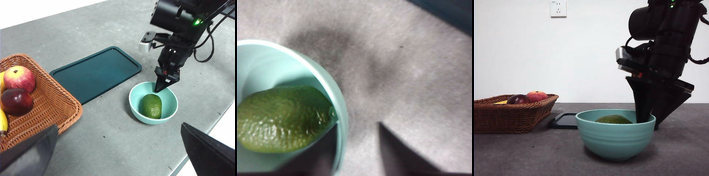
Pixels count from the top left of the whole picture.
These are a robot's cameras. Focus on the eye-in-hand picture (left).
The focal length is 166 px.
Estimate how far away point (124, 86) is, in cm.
51.2
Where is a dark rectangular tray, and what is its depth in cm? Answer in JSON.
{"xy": [96, 72], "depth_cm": 53.9}
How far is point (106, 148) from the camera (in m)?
0.379
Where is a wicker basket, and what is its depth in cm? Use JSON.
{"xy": [55, 106], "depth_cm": 42.8}
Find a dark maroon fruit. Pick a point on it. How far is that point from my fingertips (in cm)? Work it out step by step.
Where the fingertips would meet: at (121, 128), depth ≈ 12.3 cm
Dark maroon fruit: at (15, 101), depth ≈ 37.4 cm
Ahead = object depth − fingertip depth = 37.4 − 12.3 = 25.1 cm
Right of the fingertips ≈ -23.4 cm
Down from the fingertips ≈ 0.1 cm
Straight-line distance = √(ahead² + right² + down²) = √(25.1² + (-23.4)² + 0.1²) = 34.3 cm
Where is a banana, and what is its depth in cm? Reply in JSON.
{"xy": [3, 123], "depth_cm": 36.1}
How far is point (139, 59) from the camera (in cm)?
59.9
